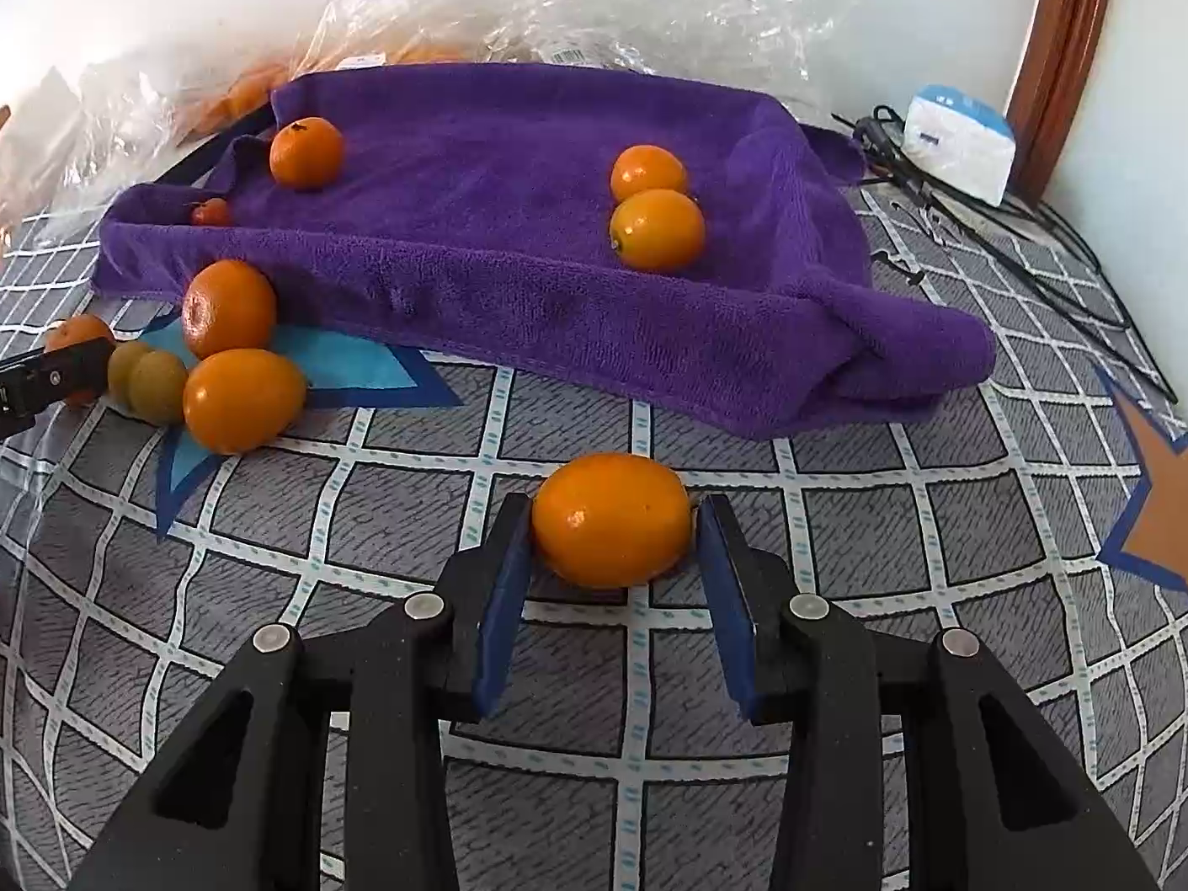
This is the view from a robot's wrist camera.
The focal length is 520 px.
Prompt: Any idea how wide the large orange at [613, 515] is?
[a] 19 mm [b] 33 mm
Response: b

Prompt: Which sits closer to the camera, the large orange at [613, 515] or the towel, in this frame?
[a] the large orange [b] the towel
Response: a

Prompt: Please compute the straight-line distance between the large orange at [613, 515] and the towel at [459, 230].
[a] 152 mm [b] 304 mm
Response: a

